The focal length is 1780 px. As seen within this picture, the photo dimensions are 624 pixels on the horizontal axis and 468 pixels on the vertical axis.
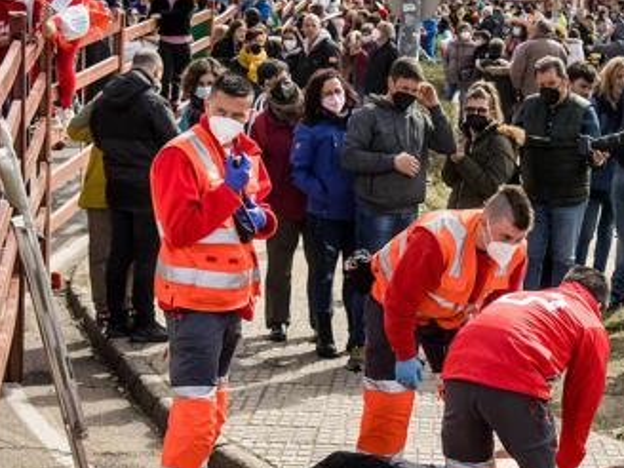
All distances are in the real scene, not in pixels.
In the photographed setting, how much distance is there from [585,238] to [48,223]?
14.3ft

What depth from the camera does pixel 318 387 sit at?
427 inches

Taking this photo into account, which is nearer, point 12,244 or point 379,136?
point 12,244

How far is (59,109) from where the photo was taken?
13575mm

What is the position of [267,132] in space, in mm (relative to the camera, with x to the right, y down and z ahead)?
(-299, -683, 11980)

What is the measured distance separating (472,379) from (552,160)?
17.4ft

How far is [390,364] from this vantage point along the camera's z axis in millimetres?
8777

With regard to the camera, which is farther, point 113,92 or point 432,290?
point 113,92

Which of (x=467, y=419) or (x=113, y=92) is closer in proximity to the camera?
(x=467, y=419)

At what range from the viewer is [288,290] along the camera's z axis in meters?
12.1

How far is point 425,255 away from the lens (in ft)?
26.6

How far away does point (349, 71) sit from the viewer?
73.5 feet

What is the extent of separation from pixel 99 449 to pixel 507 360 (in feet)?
10.4

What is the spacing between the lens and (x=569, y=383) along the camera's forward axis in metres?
7.44

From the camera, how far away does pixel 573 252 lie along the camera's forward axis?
12679mm

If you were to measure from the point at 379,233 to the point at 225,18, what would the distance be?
12736 mm

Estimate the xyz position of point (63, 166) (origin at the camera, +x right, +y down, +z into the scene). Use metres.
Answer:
(-1.91, -0.52, 13.81)

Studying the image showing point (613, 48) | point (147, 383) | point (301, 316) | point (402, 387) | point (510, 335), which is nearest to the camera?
point (510, 335)

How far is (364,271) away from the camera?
875 centimetres

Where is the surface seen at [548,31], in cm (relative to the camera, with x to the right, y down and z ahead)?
(247, -211, 1850)

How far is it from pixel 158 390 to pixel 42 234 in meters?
1.92

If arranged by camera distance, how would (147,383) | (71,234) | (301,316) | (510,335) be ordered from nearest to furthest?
(510,335) → (147,383) → (301,316) → (71,234)

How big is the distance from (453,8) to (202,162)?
3267 centimetres
